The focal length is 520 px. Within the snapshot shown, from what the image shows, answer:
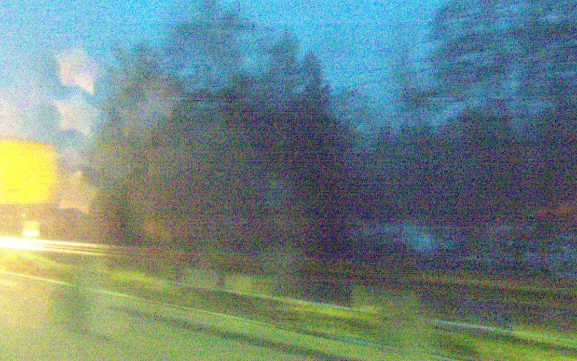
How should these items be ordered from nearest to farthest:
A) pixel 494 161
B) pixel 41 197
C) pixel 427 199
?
pixel 41 197, pixel 494 161, pixel 427 199

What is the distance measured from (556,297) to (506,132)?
3063cm

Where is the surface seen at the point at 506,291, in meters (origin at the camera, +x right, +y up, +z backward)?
(2.34, -1.16, -5.38)

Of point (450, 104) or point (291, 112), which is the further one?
point (291, 112)

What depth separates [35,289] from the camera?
1068 cm

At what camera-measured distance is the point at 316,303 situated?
135ft

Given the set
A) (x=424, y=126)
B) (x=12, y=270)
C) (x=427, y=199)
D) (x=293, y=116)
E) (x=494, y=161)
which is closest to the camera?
(x=12, y=270)

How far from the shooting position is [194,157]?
140 feet

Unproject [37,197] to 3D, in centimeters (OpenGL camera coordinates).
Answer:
(-860, -59, -1826)

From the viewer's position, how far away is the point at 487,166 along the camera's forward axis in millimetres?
29649

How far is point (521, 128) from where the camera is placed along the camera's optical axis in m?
33.1

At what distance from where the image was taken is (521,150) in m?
33.2

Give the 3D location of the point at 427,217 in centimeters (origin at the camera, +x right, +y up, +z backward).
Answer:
(909, -232, -3328)

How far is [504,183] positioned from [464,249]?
542 cm

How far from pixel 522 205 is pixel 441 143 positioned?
23.6 feet

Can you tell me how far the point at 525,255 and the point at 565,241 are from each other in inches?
377

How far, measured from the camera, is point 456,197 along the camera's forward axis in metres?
35.4

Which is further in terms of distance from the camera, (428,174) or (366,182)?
(366,182)

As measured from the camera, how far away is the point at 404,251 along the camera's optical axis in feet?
238

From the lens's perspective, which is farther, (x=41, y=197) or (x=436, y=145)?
(x=436, y=145)

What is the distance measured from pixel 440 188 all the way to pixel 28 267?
29.2 m

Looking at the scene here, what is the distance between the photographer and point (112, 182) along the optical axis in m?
51.9

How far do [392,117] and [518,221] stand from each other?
11866 mm
